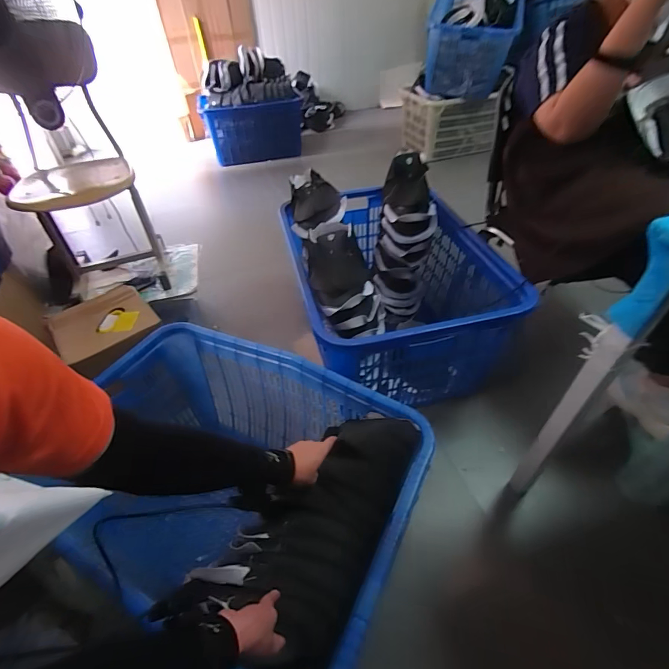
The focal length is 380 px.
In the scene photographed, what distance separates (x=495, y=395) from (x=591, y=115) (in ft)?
2.515

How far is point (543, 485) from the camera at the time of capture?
41.56 inches

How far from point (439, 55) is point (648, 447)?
240.4 cm

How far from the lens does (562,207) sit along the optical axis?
99.7 cm

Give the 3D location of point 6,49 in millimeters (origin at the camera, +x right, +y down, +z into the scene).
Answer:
(-912, -791, 1048)

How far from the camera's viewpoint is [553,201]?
1.011 m

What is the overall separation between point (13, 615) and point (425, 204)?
4.533 feet

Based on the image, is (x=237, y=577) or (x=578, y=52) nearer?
(x=237, y=577)

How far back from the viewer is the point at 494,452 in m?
1.088

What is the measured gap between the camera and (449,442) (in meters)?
1.128

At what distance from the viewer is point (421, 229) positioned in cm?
132.5

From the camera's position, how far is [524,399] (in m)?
1.176

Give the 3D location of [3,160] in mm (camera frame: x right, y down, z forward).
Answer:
(-1806, -947, 2032)

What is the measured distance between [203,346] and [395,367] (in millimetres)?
510

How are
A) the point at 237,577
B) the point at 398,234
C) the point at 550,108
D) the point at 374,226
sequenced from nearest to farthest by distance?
the point at 237,577 < the point at 550,108 < the point at 398,234 < the point at 374,226

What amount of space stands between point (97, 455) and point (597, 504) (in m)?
1.150

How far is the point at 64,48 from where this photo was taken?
1.117 m

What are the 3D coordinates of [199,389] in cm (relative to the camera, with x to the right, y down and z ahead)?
(-39.7, 16.2, 108.5)

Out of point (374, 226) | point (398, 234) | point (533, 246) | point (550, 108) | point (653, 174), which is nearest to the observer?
point (653, 174)

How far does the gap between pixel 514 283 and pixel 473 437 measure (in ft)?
1.530

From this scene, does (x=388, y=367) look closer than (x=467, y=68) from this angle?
Yes

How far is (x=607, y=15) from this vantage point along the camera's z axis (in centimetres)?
95.3

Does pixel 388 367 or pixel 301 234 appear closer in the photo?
pixel 388 367
